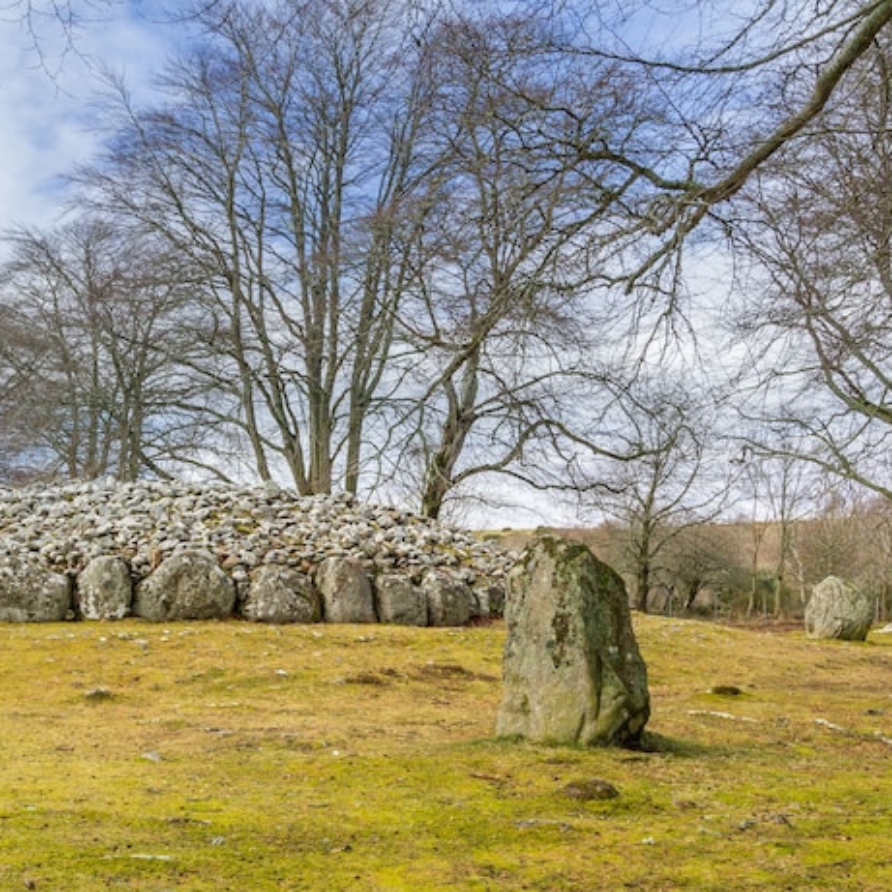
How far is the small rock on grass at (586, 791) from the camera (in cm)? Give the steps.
Opposite edges: (561, 791), (619, 791)
True span ≈ 29.9 cm
Apparent span = 619 − 561 = 58 px
Focal length ≈ 890 px
Distance = focal length × true span ÷ apparent span = 890 × 29.9 ÷ 58 = 458.8 cm
